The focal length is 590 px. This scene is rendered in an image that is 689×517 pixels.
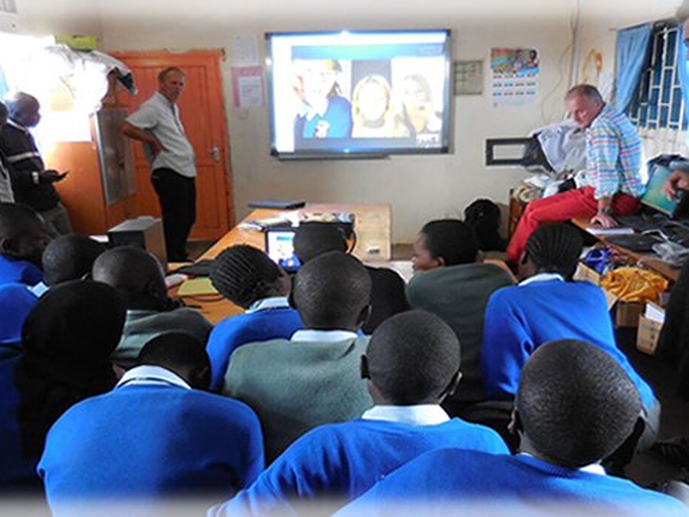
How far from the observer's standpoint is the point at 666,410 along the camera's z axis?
2.39m

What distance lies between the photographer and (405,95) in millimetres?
4918

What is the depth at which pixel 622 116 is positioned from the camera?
3250 mm

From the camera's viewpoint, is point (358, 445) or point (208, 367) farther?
point (208, 367)

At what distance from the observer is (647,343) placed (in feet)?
8.36

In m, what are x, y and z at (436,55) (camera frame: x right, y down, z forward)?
(0.75, -1.65, 4.79)

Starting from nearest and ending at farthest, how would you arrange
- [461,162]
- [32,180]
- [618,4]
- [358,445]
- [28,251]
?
1. [358,445]
2. [28,251]
3. [32,180]
4. [618,4]
5. [461,162]

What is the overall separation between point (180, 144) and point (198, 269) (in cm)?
222

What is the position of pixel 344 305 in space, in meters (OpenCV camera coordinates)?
(0.00, 0.11, 1.31)

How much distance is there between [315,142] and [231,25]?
114 cm

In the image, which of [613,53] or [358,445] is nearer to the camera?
[358,445]

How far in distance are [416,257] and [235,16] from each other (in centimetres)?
358

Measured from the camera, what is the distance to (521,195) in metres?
4.64

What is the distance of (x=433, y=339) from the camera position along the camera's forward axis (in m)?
0.98

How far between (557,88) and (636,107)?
3.52 ft

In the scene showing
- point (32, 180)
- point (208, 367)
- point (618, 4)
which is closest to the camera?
point (208, 367)

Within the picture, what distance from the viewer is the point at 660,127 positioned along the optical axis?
143 inches

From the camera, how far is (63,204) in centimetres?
421

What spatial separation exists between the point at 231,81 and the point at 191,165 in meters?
0.91

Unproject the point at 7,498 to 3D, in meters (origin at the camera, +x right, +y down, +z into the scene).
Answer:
(-0.70, 0.50, 1.24)

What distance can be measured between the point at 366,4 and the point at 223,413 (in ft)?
14.3

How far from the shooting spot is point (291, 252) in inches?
93.5

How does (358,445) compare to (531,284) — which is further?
(531,284)
